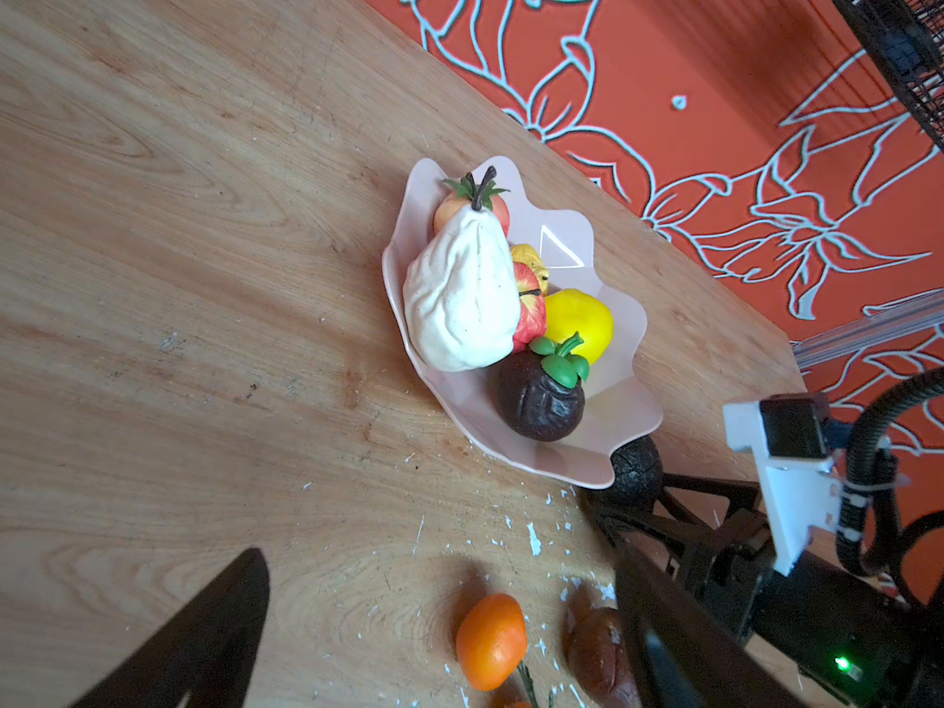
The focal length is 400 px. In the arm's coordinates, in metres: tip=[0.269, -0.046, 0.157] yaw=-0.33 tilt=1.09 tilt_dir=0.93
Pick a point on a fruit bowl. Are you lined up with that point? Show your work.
Fruit bowl: at (620, 414)
Where the gripper would land, going straight down: (292, 580)
Offset right in the image ≈ 0.219 m
Offset up in the image ≈ 0.108 m
Image right, in the arm's axes = (cos(yaw), sin(yaw)) = (cos(-0.33), sin(-0.33)) = (0.946, -0.324)
Image up, in the arm's axes = (-sin(yaw), cos(yaw)) = (0.324, 0.946)
Move = offset right · image right + offset up · image up = 0.219 · (0.946, -0.324) + 0.108 · (0.324, 0.946) = (0.242, 0.031) m
Goal = tip + move = (0.269, -0.046) + (0.242, 0.031) = (0.511, -0.015) m
Length of the move = √(0.242² + 0.031²) = 0.244 m
Lined up (within 0.02 m)? 0.244 ≥ 0.02, so no
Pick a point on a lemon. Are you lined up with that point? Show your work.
Lemon: at (577, 313)
Where the gripper would land, going straight down: (292, 580)
Offset right in the image ≈ 0.167 m
Offset up in the image ≈ 0.168 m
Image right, in the arm's axes = (cos(yaw), sin(yaw)) = (cos(-0.33), sin(-0.33)) = (0.946, -0.324)
Image up, in the arm's axes = (-sin(yaw), cos(yaw)) = (0.324, 0.946)
Move = offset right · image right + offset up · image up = 0.167 · (0.946, -0.324) + 0.168 · (0.324, 0.946) = (0.212, 0.105) m
Goal = tip + move = (0.269, -0.046) + (0.212, 0.105) = (0.481, 0.059) m
Length of the move = √(0.212² + 0.105²) = 0.237 m
Lined up (within 0.02 m)? 0.237 ≥ 0.02, so no
